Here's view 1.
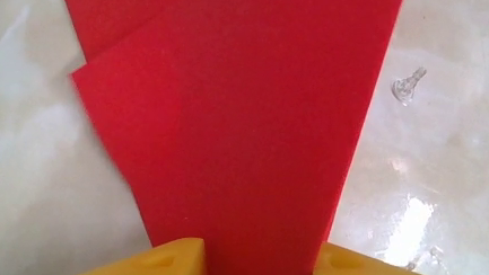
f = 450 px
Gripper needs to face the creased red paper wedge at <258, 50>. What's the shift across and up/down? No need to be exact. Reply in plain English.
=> Needs 0 centimetres right and 4 centimetres up to point at the creased red paper wedge at <258, 50>.
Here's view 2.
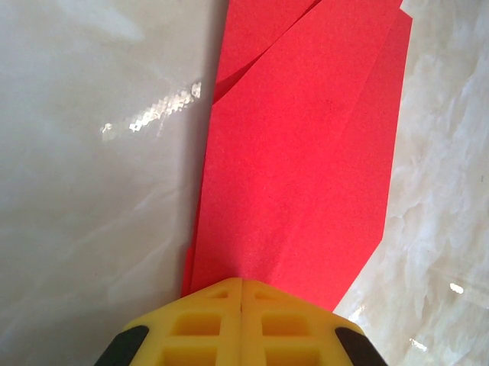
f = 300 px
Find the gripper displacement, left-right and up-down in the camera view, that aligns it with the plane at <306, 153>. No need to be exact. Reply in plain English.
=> Move the gripper 2 centimetres right and 4 centimetres up.
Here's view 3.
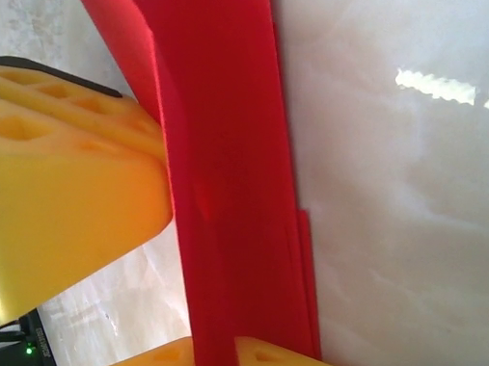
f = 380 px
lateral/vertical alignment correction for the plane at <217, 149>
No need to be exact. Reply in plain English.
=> Roughly 0 centimetres left and 5 centimetres up.
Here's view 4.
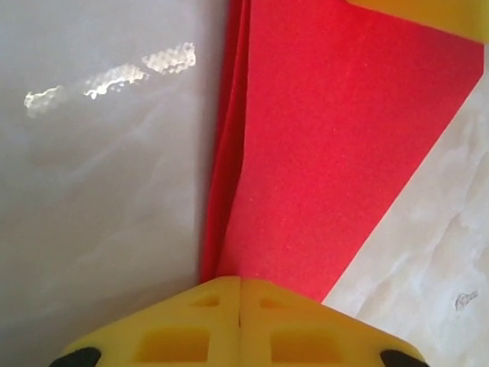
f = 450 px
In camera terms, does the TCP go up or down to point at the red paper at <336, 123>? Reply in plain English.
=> Up.
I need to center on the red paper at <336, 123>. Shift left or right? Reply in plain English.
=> Right, judging by the image.
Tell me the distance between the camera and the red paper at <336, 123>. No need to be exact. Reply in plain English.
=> 11 centimetres.
